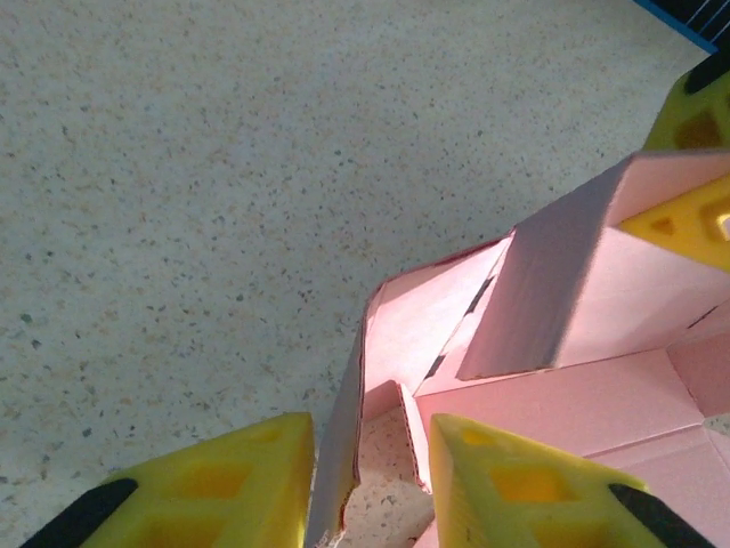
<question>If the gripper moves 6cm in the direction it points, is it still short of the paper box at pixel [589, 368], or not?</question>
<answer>yep</answer>
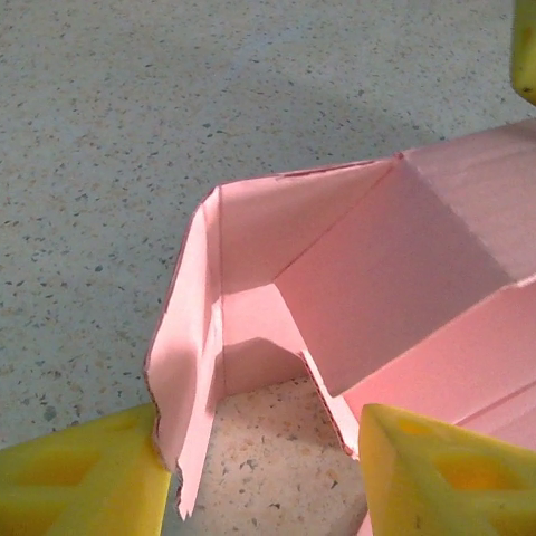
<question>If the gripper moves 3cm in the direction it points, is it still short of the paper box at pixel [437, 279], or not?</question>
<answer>nope</answer>
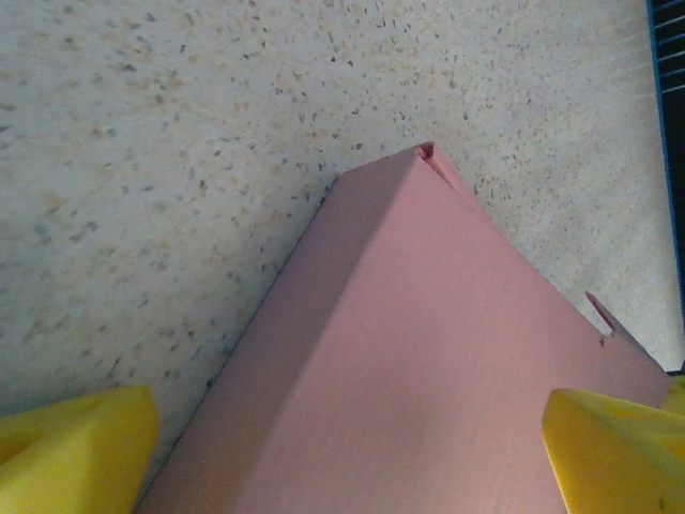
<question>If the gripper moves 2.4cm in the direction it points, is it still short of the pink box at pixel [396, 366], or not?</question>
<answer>nope</answer>
